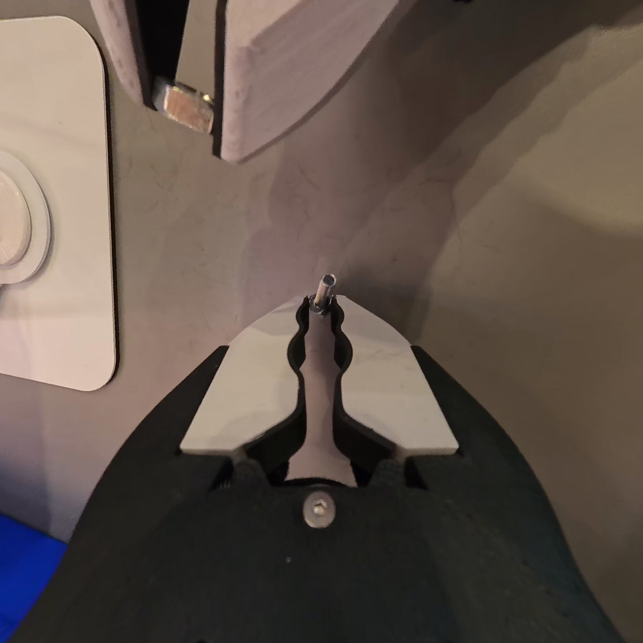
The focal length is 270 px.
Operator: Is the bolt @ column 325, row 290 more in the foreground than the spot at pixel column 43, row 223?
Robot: Yes.
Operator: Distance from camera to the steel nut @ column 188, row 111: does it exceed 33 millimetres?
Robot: Yes.
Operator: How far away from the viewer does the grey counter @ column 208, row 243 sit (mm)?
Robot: 162
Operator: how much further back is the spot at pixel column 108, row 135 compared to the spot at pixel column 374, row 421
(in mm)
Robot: 94
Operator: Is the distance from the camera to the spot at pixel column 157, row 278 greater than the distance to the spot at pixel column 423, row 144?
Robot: Yes.
